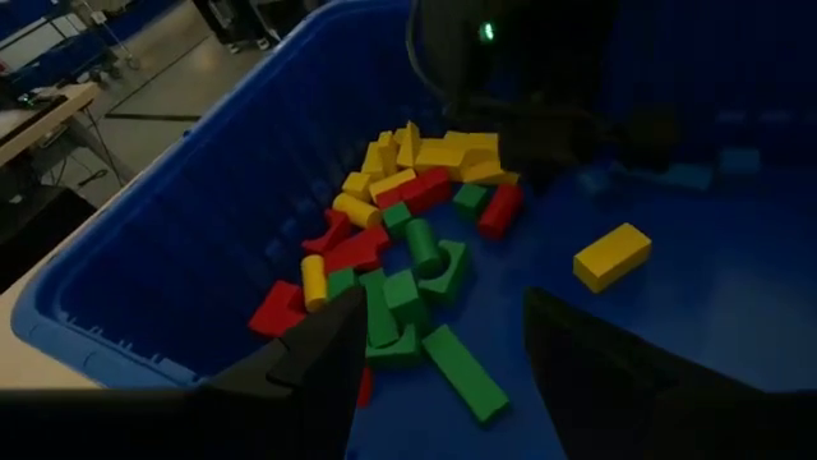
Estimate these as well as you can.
### If the blue block at column 738, row 159 were stacked directly on top of the yellow brick at column 608, row 260, which way would the blue block at column 738, row 159 have to shift sideways in the image: right or left? Return JSON.
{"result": "left"}

### If this photo were rotated 90 degrees counterclockwise, would the blue block at column 738, row 159 be below or above the yellow brick at column 608, row 260? Return JSON.
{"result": "above"}

